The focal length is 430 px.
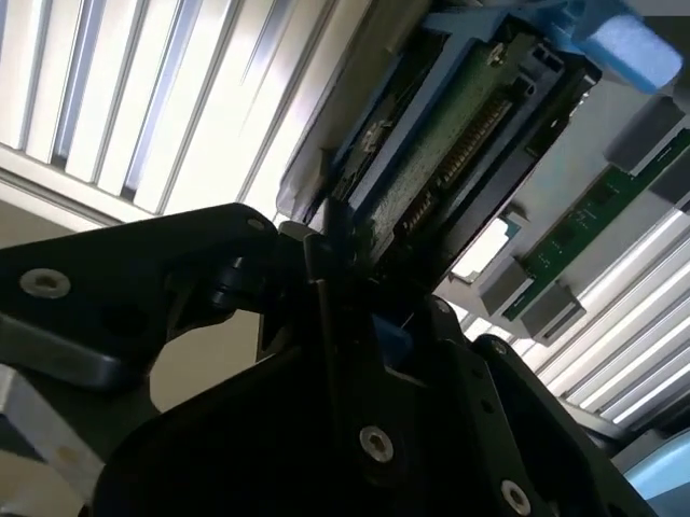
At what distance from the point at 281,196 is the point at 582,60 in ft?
0.56

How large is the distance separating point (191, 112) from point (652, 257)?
29.5 centimetres

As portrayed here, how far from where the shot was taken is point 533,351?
31.8 centimetres

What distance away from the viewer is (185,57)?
21.5 centimetres

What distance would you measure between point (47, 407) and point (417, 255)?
8.7cm

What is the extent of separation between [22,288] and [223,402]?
0.04m

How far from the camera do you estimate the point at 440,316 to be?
118 mm

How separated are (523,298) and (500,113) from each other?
0.20 meters

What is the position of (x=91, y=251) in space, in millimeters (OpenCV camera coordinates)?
(-47, -1, 79)

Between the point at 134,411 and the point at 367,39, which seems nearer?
the point at 134,411

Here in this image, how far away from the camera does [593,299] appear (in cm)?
29.1

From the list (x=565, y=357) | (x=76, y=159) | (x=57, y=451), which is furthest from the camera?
(x=565, y=357)

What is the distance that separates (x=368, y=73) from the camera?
0.20m

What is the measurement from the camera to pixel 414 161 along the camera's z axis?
4.98 inches

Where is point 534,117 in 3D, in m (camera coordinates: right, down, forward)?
(0.044, -0.032, 0.098)

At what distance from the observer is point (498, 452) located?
0.07 m

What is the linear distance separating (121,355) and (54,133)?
0.23 meters

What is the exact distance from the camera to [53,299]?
0.07 metres

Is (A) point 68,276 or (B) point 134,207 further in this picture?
(B) point 134,207

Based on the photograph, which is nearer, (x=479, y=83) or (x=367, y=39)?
(x=479, y=83)

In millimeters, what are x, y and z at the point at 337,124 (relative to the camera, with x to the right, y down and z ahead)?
(-2, -64, 209)

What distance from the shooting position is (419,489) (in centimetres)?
6.6

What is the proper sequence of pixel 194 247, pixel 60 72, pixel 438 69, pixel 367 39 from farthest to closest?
pixel 60 72 > pixel 367 39 > pixel 438 69 > pixel 194 247
